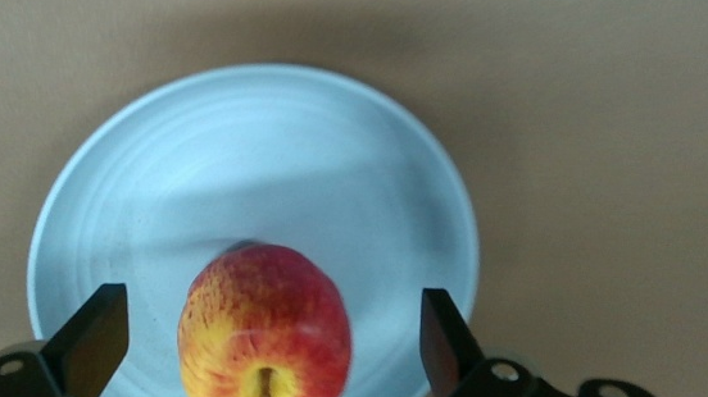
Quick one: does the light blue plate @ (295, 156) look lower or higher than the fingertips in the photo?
higher
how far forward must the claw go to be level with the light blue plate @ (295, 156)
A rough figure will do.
approximately 7 centimeters
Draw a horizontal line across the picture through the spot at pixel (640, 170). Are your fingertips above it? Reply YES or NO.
NO
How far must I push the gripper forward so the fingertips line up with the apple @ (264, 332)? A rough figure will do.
approximately 2 centimeters
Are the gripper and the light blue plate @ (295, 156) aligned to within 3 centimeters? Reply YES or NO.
NO
